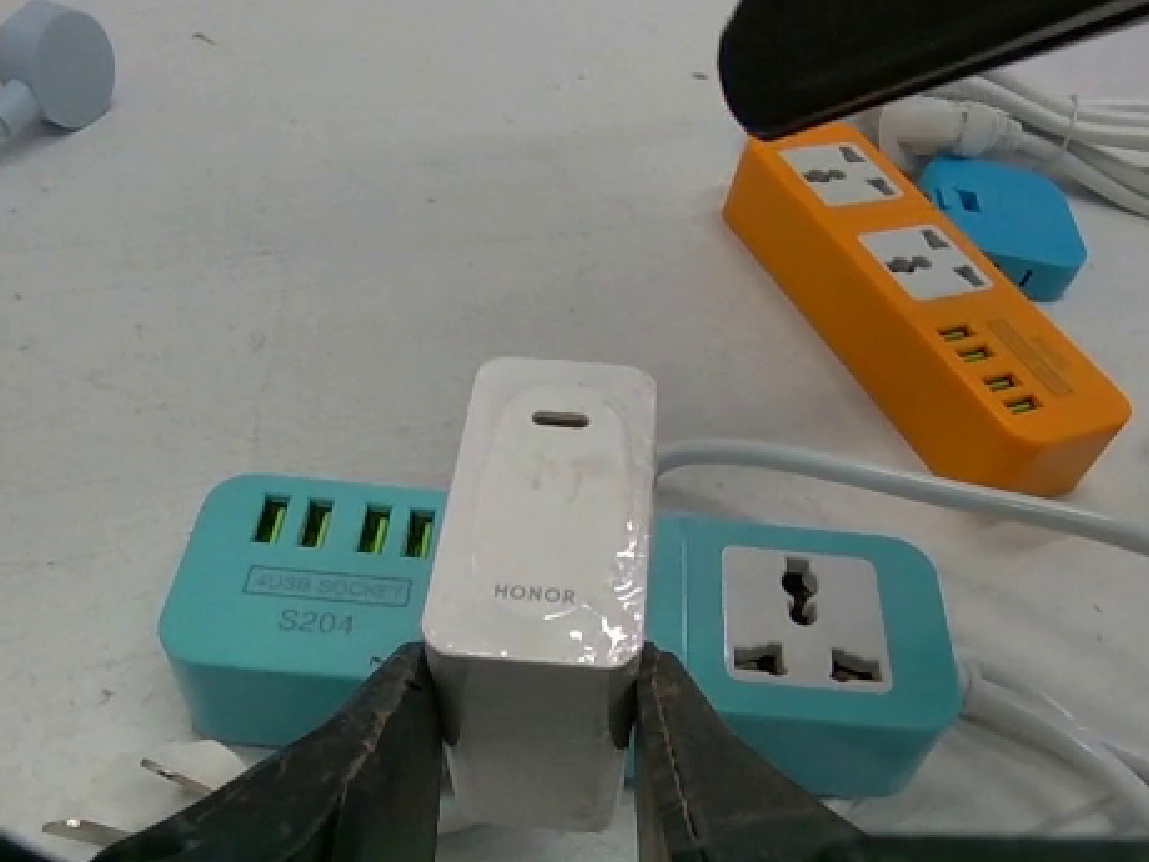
If the teal power strip were moved to exactly where the white charger is, would it look smaller in the photo?
No
Considering only the teal power strip and the white charger, is the white charger in the foreground or the background?
The foreground
If only the right half of the picture were kept, would the teal power strip be cropped out?
No
With x increasing rightward in the image, would sorting the list [the white charger, the teal power strip] by descending x leave it unchanged?
No
